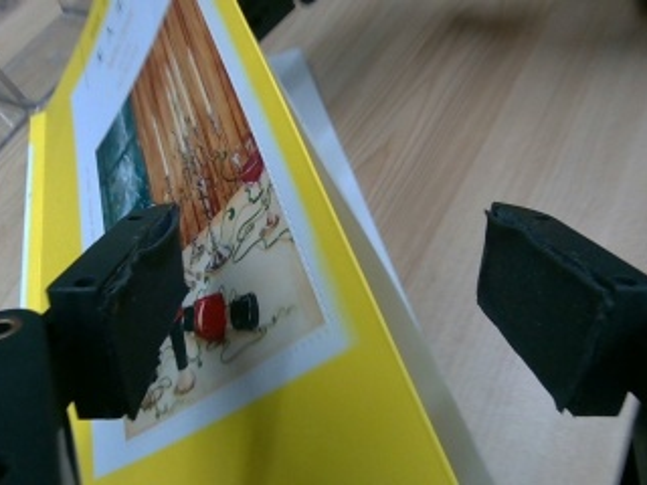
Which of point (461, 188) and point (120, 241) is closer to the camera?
point (120, 241)

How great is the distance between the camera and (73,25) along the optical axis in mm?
275

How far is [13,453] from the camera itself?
45mm

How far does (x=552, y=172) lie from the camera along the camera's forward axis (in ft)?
0.645

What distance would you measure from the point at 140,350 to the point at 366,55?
21.4 cm

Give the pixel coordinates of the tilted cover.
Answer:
(280, 334)

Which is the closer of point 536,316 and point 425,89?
point 536,316

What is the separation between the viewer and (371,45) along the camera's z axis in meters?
0.247

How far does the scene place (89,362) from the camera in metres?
0.070

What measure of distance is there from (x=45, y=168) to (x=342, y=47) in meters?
0.172

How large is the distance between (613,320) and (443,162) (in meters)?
0.142

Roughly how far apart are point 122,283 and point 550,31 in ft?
0.852

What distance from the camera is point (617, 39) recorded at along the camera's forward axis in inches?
9.19

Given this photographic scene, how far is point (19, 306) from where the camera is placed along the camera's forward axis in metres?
0.183

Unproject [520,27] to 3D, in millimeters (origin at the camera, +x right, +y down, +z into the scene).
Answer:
(108, -118, 245)

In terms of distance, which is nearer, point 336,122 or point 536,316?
point 536,316

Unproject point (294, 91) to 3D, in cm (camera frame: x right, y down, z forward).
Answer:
(-1.6, -8.0, 23.3)

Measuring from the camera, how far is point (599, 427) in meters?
0.148
